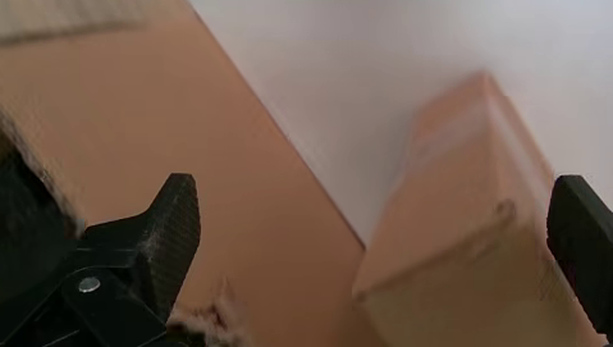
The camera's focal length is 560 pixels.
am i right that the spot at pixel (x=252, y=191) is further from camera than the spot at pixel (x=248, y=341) Yes.
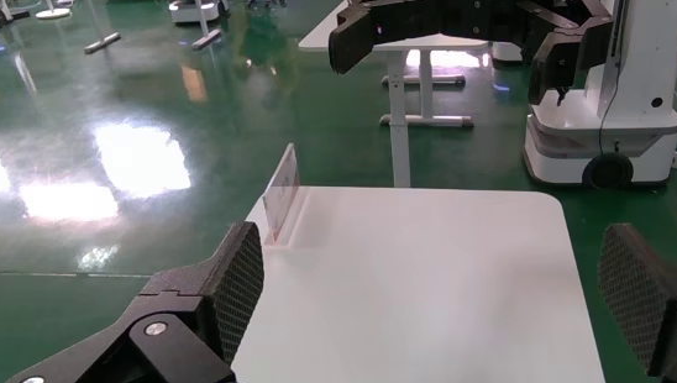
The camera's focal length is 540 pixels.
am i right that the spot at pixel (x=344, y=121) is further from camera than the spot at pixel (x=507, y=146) Yes.
